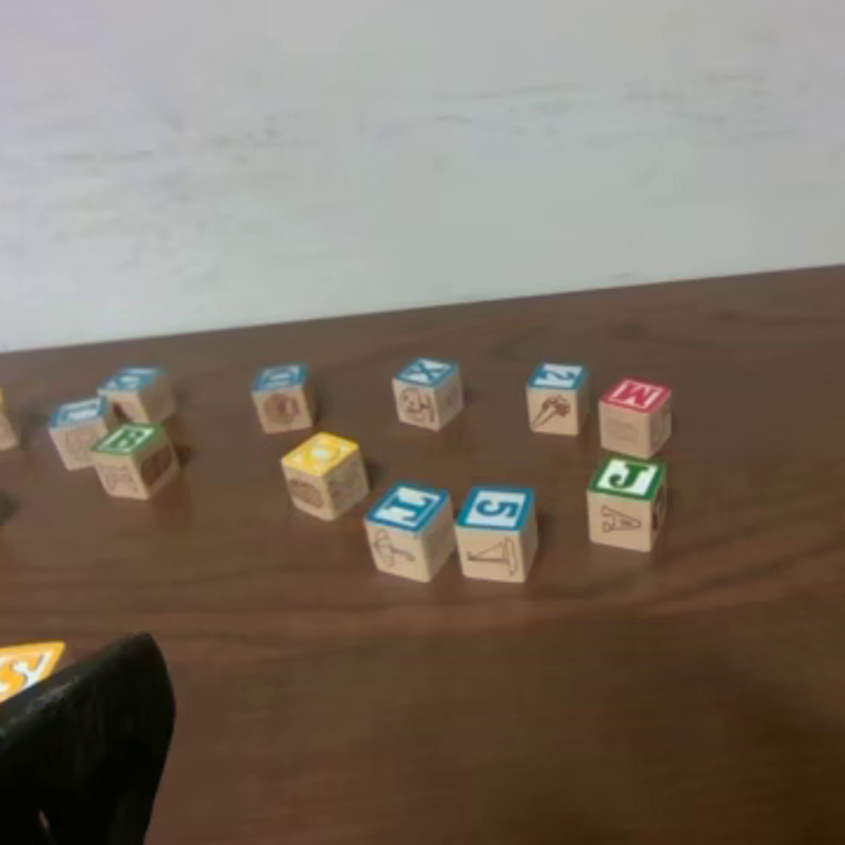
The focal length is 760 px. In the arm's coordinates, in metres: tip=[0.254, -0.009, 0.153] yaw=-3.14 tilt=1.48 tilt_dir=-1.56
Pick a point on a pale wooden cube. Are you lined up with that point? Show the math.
Pale wooden cube: pixel (325, 472)
Spot straight below the gripper: below the picture
Error right in the picture: about -0.120 m
Error up in the picture: about 0.247 m
Picture right, in the arm's axes = (cos(yaw), sin(yaw)) = (cos(-3.14), sin(-3.14)) = (-1.000, -0.002)
Picture up, in the arm's axes = (-sin(yaw), cos(yaw)) = (0.002, -1.000)
Move = error right * picture right + error up * picture up = -0.120 * (-1.000, -0.002) + 0.247 * (0.002, -1.000) = (0.120, -0.247) m
New position = tip + move = (0.254, -0.009) + (0.120, -0.247) = (0.374, -0.256) m
Distance to move = sqrt(0.120^2 + (-0.247)^2) = 0.275 m
Lined up (within 0.02 m)? 0.275 >= 0.02, so no
